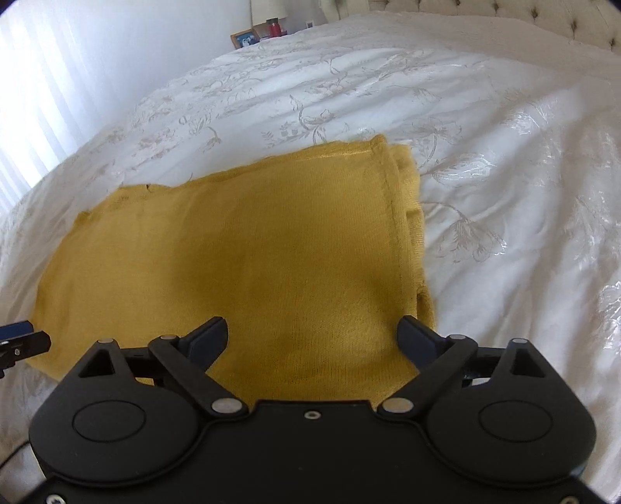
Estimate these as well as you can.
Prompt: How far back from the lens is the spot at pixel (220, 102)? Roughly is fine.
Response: ~46cm.

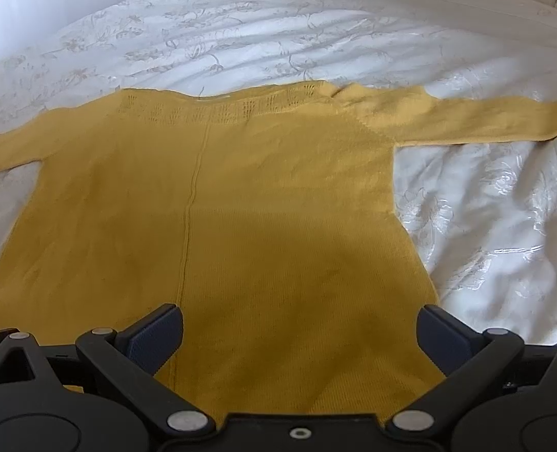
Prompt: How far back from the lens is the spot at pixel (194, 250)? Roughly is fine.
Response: ~32cm.

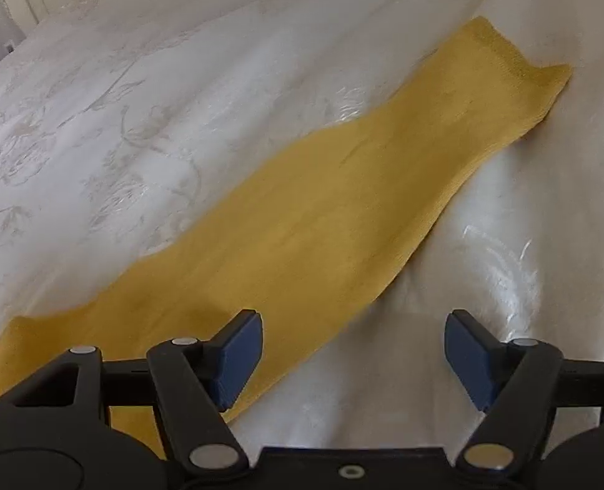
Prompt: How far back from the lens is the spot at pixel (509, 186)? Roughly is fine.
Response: ~19cm.

